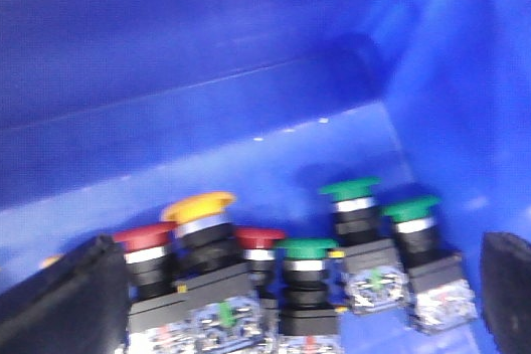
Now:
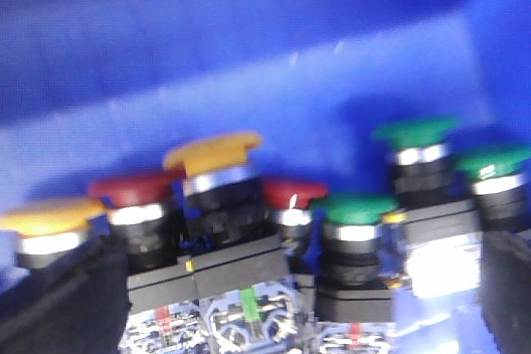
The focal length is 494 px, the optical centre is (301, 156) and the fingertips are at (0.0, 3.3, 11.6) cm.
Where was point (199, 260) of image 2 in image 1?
[188, 283]
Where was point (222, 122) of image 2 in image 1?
[206, 187]
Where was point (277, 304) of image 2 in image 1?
[245, 313]
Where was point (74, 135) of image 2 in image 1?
[97, 202]
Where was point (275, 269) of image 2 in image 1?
[243, 287]
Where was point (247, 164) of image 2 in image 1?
[224, 213]
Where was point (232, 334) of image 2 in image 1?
[213, 336]
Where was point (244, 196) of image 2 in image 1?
[221, 236]
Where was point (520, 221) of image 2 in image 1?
[431, 254]
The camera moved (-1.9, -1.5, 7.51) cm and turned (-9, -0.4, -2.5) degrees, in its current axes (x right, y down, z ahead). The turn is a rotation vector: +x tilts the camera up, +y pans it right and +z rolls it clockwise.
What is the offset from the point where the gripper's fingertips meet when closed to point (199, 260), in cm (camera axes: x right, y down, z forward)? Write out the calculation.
In image 1: (188, 283)
Lens distortion: small
Corrected for the turn = (188, 283) rotated by (9, 0.4, 2.5) degrees = (191, 198)
Shift in y = 198 - 260 = -62 px
Pixels from centre = 198 - 156 = 42 px
Depth = (focal length × move down - pixels from centre × move ahead) / shift = (494 × (-1.5) - 42 × 7.51) / (-62) = (-741 - 315.42) / (-62) = -1056.42 / (-62) = 17.0 cm
Right of the camera = (x - centre x) × depth / focal length = (199 - 301) × 17.0 / 494 = -3.5 cm
Down from the camera = (y - centre y) × depth / focal length = (260 - 156) × 17.0 / 494 = 3.6 cm
Offset = (right, down, depth) - fingertips = (-3.5, 3.6, 17.0) - (0.0, 3.3, 11.6) = (-3.5, 0.3, 5.4) cm
Between the fingers? no
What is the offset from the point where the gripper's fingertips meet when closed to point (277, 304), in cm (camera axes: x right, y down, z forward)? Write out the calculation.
In image 1: (245, 313)
Lens distortion: small
Corrected for the turn = (245, 313) rotated by (9, 0.4, 2.5) degrees = (246, 229)
Shift in y = 229 - 304 = -75 px
Pixels from centre = 229 - 156 = 73 px
Depth = (focal length × move down - pixels from centre × move ahead) / shift = (494 × (-1.5) - 73 × 7.51) / (-75) = (-741 - 548.23) / (-75) = -1289.23 / (-75) = 17.2 cm
Right of the camera = (x - centre x) × depth / focal length = (277 - 301) × 17.2 / 494 = -0.8 cm
Down from the camera = (y - centre y) × depth / focal length = (304 - 156) × 17.2 / 494 = 5.2 cm
Offset = (right, down, depth) - fingertips = (-0.8, 5.2, 17.2) - (0.0, 3.3, 11.6) = (-0.8, 1.9, 5.6) cm
Between the fingers? no
